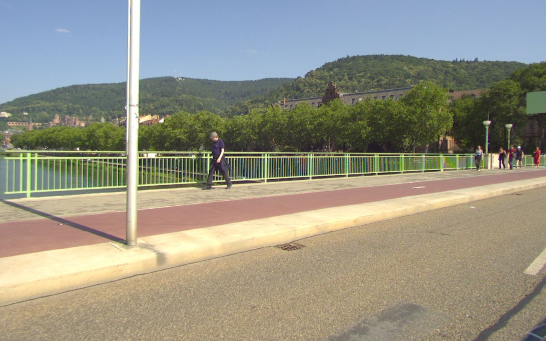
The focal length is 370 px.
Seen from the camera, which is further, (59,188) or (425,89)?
(425,89)

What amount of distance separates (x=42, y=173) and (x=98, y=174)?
126cm

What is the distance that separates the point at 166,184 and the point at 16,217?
4.64 meters

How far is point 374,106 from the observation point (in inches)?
3055

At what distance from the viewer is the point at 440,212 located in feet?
31.4

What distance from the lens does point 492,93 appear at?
81389 mm

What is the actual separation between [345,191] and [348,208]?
10.6 feet

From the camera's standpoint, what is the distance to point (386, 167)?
62.5 ft

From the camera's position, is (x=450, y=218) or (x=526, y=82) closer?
(x=450, y=218)

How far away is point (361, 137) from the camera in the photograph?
260 ft

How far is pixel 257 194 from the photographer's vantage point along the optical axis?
9.91 metres

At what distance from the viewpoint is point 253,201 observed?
8792 mm

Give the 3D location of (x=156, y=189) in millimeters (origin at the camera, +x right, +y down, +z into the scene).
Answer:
(-3230, 514, 10123)

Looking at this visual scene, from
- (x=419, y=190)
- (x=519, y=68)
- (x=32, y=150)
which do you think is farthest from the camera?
(x=519, y=68)

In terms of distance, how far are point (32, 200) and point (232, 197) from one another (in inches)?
174

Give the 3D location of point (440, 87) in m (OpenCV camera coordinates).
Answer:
(31.58, -15.23, 73.22)

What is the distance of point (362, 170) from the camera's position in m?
17.6

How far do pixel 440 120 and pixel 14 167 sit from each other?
3086 inches

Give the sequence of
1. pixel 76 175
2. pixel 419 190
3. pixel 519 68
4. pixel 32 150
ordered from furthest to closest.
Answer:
pixel 519 68
pixel 419 190
pixel 76 175
pixel 32 150

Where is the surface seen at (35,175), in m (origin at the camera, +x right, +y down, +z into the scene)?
(-5.41, 0.13, 8.06)

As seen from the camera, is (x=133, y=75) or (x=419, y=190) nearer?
(x=133, y=75)

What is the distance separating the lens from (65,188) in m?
8.56

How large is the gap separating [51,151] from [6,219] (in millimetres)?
2861
